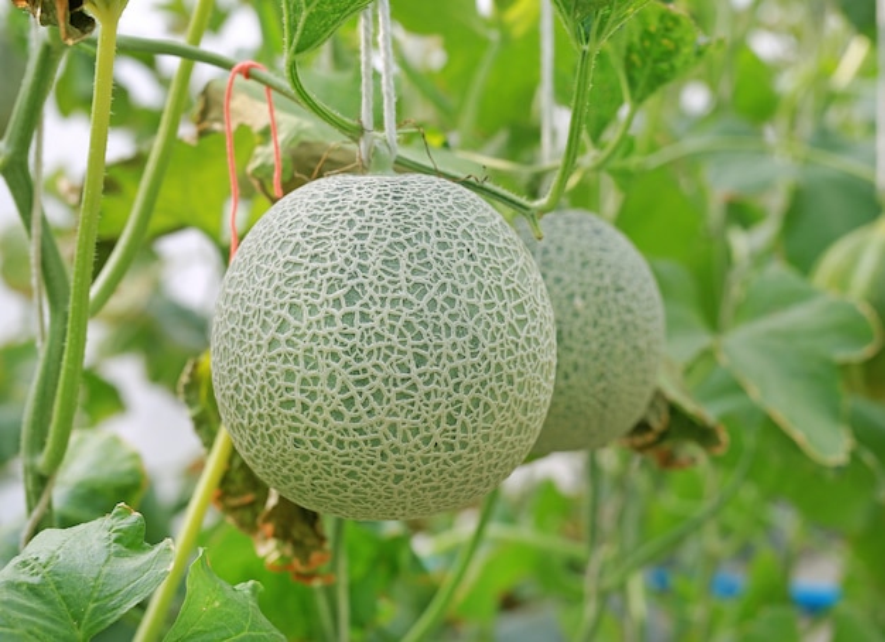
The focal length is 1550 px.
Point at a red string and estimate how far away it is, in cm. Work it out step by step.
Location: (229, 147)
Endpoints: (232, 259), (250, 61)
Apparent size = sqrt((250 - 232)^2 + (259 - 61)^2) = 199 px
True size: about 8.8 cm
Depth = focal length * true size / apparent size = 1550 * 8.8 / 199 = 68.5 cm
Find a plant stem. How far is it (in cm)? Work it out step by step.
Location: (347, 129)
Endpoints: (126, 36), (536, 219)
Apparent size = sqrt((536 - 126)^2 + (219 - 36)^2) = 449 px
True size: about 19.6 cm
Depth = focal length * true size / apparent size = 1550 * 19.6 / 449 = 67.7 cm
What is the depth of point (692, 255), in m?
1.244
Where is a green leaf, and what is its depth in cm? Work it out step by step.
Location: (798, 358)
Endpoints: (769, 267), (830, 464)
Apparent size = sqrt((830 - 769)^2 + (464 - 267)^2) = 206 px
True size: about 13.8 cm
Depth = focal length * true size / apparent size = 1550 * 13.8 / 206 = 103.8 cm
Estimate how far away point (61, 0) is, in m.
0.598
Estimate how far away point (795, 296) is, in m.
1.076
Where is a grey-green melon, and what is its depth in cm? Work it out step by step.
Location: (383, 348)
Endpoints: (352, 176), (412, 515)
Apparent size = sqrt((412 - 352)^2 + (515 - 176)^2) = 344 px
True size: about 13.6 cm
Depth = focal length * true size / apparent size = 1550 * 13.6 / 344 = 61.3 cm
